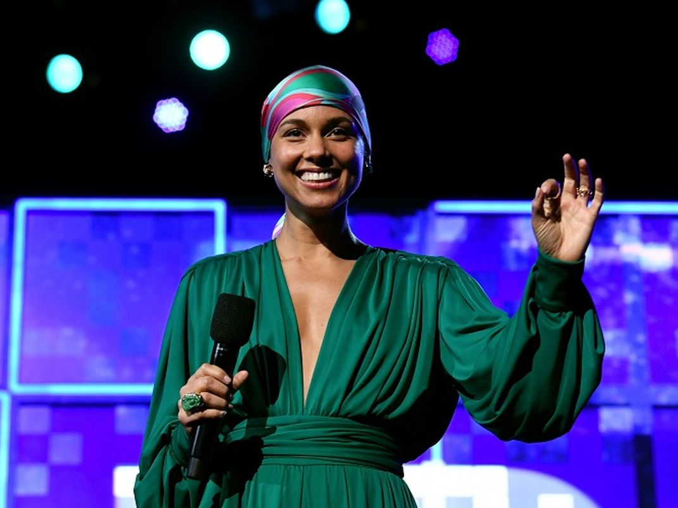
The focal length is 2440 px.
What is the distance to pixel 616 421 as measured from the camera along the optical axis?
336 inches

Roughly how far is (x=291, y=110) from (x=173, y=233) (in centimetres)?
424

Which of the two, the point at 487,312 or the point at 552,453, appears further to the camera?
the point at 552,453

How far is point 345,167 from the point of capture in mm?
4469

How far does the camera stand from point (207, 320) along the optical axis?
4.43m

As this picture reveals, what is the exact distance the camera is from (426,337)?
433 centimetres

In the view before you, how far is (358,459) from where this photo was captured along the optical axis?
4071 millimetres

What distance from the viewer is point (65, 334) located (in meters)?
8.53

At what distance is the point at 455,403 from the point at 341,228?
0.43 m

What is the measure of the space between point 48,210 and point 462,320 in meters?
4.57

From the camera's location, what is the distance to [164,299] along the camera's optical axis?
8668 millimetres

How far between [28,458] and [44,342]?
1.42 feet

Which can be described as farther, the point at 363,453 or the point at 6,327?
the point at 6,327

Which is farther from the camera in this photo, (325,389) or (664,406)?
(664,406)

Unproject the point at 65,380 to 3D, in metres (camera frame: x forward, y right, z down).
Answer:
(8.42, -0.94, 0.44)

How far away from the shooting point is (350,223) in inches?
338

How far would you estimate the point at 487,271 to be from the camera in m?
8.71

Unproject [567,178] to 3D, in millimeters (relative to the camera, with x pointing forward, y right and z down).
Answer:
(3944, 369, -121)

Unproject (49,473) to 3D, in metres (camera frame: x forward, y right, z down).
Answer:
(8.28, -0.98, 0.74)

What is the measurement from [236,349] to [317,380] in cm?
31

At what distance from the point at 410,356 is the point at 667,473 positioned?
439 centimetres
